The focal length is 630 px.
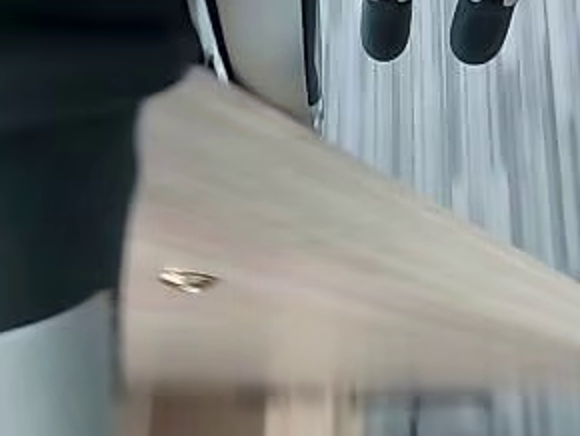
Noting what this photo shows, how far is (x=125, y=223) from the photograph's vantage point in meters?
0.074

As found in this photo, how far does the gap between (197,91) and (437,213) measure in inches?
2.98

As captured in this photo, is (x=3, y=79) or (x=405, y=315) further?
(x=405, y=315)

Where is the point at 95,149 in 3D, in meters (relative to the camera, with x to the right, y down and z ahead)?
(-0.020, -0.007, 0.065)

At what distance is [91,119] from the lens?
0.062 metres

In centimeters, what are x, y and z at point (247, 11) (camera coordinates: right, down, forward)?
(-0.6, -2.8, 8.4)

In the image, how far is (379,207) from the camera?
127 millimetres

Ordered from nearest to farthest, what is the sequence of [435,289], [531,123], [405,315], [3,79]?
[3,79] → [435,289] → [405,315] → [531,123]

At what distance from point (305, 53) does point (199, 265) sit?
6.4 centimetres

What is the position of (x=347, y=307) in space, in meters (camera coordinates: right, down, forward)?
(0.018, 0.029, 0.207)

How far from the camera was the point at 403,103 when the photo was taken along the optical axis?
35.96 inches

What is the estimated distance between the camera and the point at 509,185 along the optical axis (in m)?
0.791

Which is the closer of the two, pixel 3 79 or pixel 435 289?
pixel 3 79

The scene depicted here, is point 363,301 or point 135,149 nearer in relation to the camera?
point 135,149

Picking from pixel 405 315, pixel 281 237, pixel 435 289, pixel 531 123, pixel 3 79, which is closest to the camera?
pixel 3 79

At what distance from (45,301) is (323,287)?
0.122 meters

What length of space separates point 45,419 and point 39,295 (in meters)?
0.017

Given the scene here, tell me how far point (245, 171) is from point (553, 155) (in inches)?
29.13

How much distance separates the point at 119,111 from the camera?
6.5cm

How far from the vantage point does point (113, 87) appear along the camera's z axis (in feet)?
0.201

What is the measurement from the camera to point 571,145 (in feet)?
2.471

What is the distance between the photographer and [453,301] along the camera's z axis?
0.644 ft
